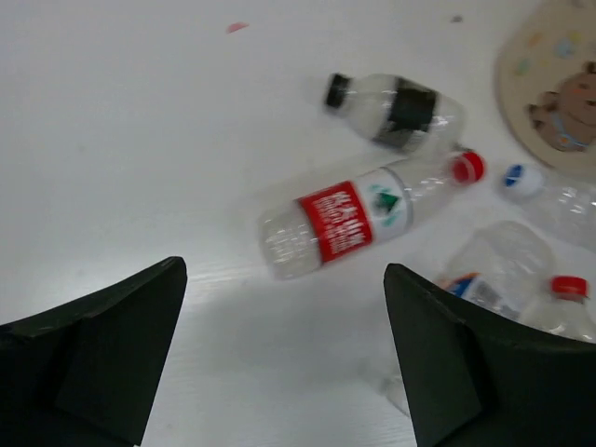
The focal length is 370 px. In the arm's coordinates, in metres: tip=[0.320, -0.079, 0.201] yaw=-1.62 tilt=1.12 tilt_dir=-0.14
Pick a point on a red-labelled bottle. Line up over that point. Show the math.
Red-labelled bottle: pixel (349, 221)
Going straight down, the gripper lands at: (255, 292)
Gap right in the image ≈ 0.071 m
Gap up in the image ≈ 0.055 m
Image right, in the arm's axes = (cos(yaw), sin(yaw)) = (cos(-1.62), sin(-1.62)) = (-0.049, -0.999)
Image up, in the arm's axes = (-sin(yaw), cos(yaw)) = (0.999, -0.049)
Move = gap right · image right + gap up · image up = 0.071 · (-0.049, -0.999) + 0.055 · (0.999, -0.049) = (0.051, -0.074) m
Target = tip + move = (0.320, -0.079) + (0.051, -0.074) = (0.371, -0.153) m
Distance to move = √(0.051² + (-0.074)²) = 0.090 m
Already lined up (within 0.02 m)? 0.090 ≥ 0.02, so no
